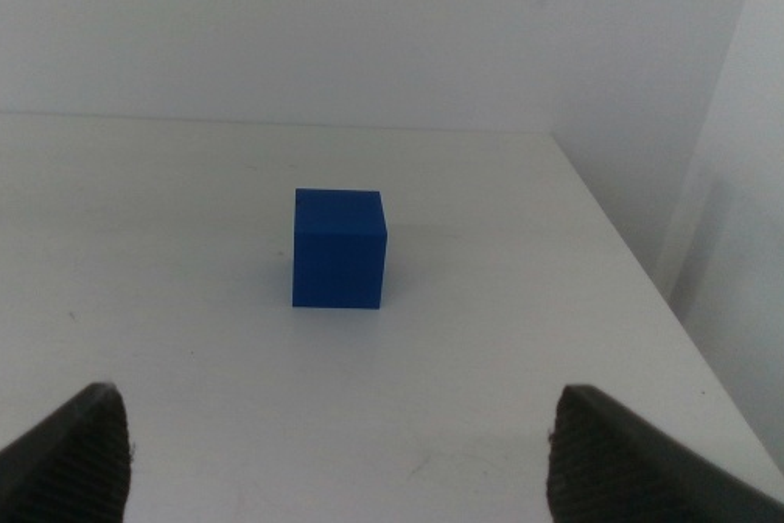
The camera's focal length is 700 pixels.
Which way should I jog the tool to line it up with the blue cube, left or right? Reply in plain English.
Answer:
The lateral correction needed for the blue cube is to the right.
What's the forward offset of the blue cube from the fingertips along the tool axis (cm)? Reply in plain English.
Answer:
Measured along the approach axis, the fingertips are short of the blue cube by 25.6 centimetres.
